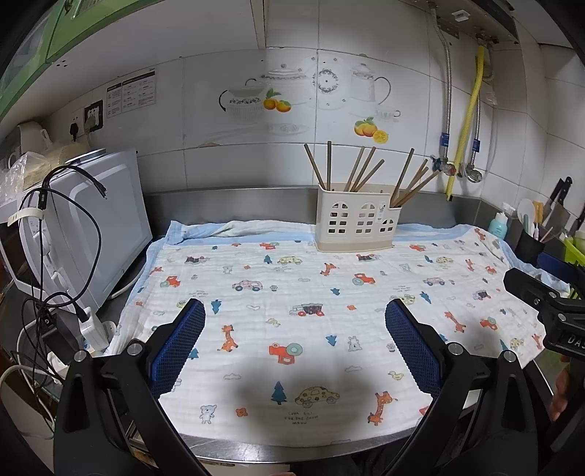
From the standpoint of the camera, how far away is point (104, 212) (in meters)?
0.304

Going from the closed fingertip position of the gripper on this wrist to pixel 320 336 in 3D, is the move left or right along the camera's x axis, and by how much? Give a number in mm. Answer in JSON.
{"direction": "right", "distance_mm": 36}

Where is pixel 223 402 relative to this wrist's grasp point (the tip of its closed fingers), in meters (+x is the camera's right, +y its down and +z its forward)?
(-0.082, 0.157, 0.069)

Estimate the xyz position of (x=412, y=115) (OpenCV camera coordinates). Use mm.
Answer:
(320, -332, 489)

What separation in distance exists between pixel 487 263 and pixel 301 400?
22.92 inches

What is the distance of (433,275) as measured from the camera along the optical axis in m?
0.416

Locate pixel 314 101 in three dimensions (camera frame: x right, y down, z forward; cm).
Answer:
(4.5, -32.1, 46.4)

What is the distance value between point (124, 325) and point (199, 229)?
324 millimetres

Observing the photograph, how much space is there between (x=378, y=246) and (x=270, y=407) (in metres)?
0.416

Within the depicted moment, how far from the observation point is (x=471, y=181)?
55.0 cm

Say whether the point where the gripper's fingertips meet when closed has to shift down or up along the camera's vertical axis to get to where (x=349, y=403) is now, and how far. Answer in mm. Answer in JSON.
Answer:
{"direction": "down", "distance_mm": 159}

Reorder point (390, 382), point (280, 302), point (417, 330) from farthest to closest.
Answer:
point (280, 302) → point (390, 382) → point (417, 330)

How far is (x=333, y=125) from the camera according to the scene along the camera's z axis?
49.7 cm

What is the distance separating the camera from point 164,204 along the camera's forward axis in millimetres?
516

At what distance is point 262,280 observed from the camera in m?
0.403

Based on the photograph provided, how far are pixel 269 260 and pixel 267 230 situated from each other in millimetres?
109

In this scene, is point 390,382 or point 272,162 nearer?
point 390,382

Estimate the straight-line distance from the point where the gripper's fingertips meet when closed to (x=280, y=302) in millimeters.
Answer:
240

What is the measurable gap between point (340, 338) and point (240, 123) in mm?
490

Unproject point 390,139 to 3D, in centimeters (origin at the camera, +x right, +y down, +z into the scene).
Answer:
(25.2, -25.8, 52.1)

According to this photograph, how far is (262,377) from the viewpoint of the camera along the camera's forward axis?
23.7 cm

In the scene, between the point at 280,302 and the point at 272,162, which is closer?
the point at 280,302

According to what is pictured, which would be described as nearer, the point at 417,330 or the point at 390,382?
the point at 417,330

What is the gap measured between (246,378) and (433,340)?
240 millimetres

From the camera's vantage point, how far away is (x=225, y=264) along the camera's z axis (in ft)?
1.447

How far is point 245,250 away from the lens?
0.492m

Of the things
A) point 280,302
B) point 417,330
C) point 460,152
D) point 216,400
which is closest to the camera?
point 417,330
